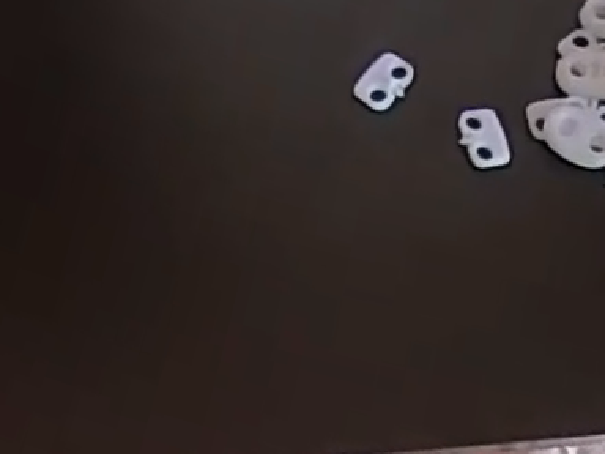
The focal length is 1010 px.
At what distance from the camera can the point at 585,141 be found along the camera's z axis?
11.41 inches

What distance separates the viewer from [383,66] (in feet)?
1.003

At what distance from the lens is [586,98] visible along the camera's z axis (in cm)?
29.5

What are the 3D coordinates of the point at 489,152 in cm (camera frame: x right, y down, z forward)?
(5.5, -2.2, 29.6)

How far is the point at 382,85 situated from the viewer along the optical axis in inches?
11.98

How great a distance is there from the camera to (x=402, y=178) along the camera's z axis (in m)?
0.617

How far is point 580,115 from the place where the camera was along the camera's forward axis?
0.291 metres

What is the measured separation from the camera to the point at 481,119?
0.983 feet

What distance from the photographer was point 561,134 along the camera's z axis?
0.290 m

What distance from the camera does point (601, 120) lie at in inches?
11.50
